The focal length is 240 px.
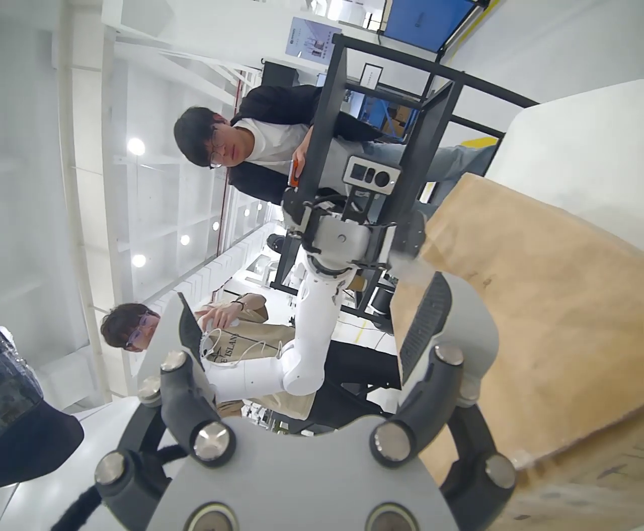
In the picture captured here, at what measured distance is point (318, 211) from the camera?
10.08 inches

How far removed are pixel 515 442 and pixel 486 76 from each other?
2.532 m

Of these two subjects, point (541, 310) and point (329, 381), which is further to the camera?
point (329, 381)

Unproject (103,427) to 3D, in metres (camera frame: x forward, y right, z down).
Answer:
(0.373, -0.342, 0.254)

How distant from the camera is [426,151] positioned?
0.646 m

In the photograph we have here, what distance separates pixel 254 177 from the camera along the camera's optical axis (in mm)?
954

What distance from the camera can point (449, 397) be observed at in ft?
0.209

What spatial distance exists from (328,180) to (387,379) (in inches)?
34.72

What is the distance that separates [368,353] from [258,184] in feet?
2.744

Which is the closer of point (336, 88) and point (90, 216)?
point (336, 88)

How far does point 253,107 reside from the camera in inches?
33.63

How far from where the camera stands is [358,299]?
2.984 ft

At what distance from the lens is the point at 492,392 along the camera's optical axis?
154 mm

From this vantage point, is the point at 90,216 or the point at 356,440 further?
the point at 90,216

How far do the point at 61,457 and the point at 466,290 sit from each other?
0.543 meters

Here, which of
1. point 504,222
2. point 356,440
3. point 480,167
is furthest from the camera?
point 480,167

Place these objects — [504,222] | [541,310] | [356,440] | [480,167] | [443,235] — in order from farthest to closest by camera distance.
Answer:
[480,167] > [443,235] > [504,222] > [541,310] > [356,440]

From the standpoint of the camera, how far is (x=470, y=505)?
5.4 centimetres

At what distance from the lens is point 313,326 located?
1.410 feet

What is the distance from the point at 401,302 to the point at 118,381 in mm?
5078

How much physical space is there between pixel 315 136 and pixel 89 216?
3.959 meters

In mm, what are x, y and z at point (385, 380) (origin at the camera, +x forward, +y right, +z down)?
(1008, 291, 469)

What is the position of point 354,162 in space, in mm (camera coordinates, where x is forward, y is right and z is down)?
(278, 46, -123)
